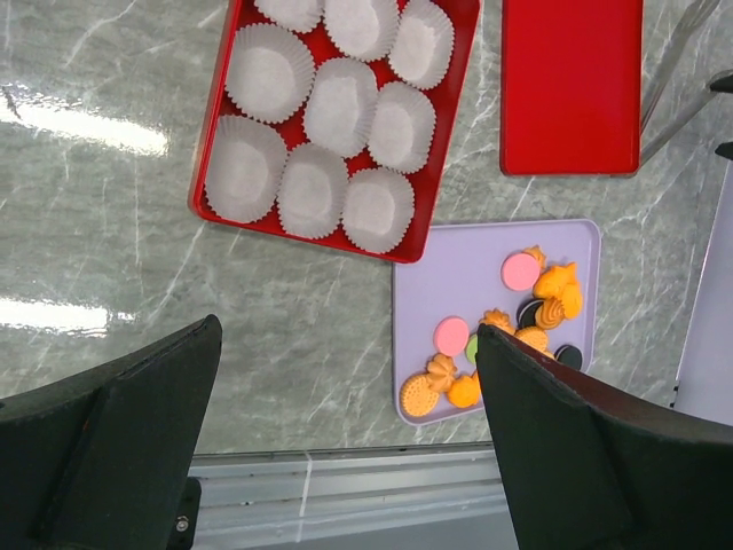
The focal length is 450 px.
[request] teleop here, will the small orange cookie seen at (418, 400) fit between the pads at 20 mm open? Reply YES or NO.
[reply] NO.
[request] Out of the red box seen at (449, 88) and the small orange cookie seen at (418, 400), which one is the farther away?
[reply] The small orange cookie.
